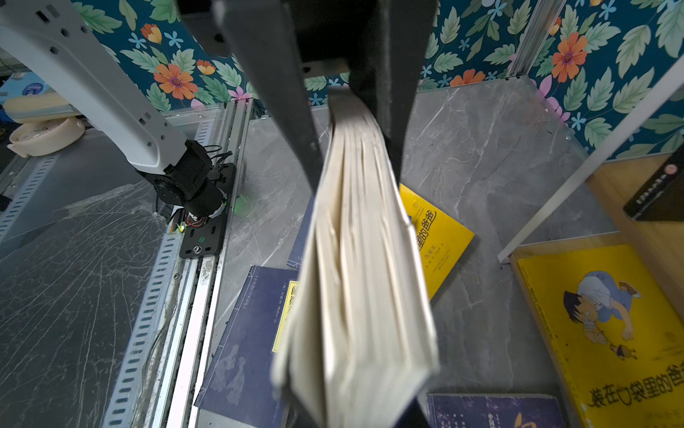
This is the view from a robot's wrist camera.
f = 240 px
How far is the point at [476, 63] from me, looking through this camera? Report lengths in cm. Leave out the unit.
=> 65.0
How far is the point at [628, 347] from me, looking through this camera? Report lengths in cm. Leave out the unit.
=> 27.7
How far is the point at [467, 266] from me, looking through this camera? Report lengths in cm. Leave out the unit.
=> 39.3
